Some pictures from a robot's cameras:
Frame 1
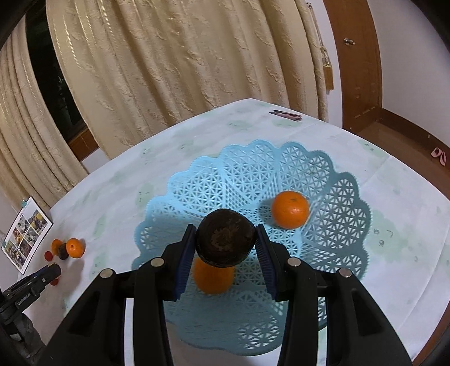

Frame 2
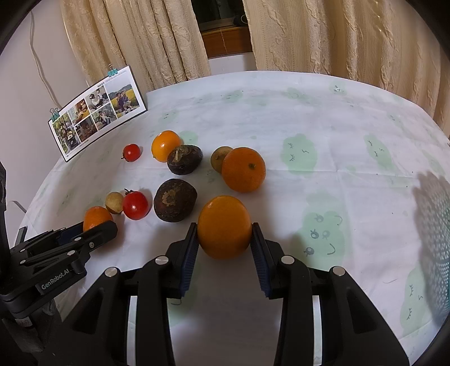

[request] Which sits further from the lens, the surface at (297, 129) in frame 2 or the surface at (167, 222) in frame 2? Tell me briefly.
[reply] the surface at (297, 129) in frame 2
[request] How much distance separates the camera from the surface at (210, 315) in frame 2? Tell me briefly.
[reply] 9.5 cm, roughly.
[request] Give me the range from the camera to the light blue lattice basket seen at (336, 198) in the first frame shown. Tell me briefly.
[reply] Depth: 14.2 cm.
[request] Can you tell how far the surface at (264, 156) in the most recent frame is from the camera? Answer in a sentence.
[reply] I'd say 18.7 cm.
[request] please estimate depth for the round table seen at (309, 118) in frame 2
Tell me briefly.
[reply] 22.4 cm from the camera.
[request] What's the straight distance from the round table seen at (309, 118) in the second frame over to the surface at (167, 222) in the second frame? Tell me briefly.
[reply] Straight line: 23.8 cm.
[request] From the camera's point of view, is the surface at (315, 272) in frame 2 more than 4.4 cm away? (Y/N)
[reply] Y
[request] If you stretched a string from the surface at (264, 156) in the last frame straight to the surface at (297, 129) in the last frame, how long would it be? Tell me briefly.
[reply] approx 7.1 cm
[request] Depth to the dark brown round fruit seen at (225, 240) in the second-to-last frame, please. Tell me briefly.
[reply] Depth: 10.6 cm.
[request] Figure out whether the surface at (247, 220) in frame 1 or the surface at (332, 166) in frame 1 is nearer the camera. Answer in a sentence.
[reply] The nearer one is the surface at (247, 220) in frame 1.
